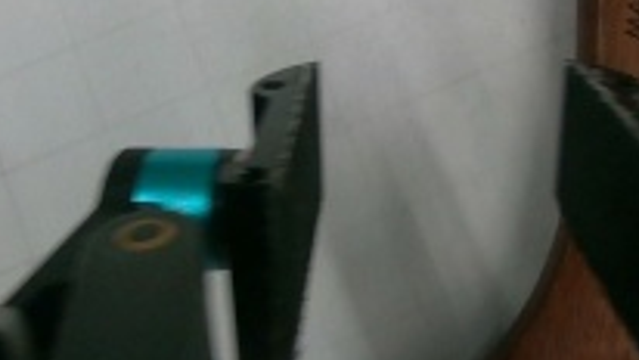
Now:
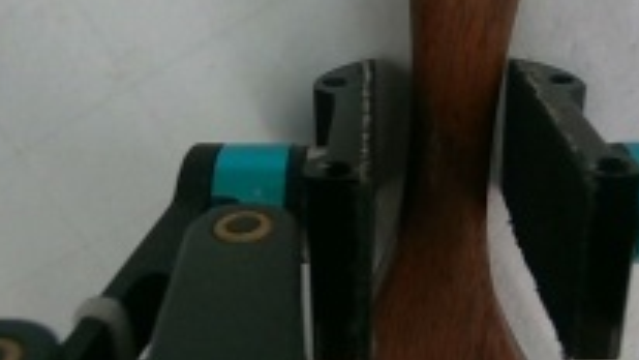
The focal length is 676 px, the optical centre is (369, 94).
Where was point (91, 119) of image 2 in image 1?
hidden
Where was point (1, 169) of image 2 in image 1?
hidden
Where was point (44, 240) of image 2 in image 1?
hidden
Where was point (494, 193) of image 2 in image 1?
hidden
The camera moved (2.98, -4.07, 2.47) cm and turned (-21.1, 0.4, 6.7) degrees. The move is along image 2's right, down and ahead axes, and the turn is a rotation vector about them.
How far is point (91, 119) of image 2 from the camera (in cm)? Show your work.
In image 1: hidden, so can't triangulate
Depth ≈ 10.7 cm
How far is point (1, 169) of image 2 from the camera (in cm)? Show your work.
In image 1: hidden, so can't triangulate
Depth ≈ 10.9 cm
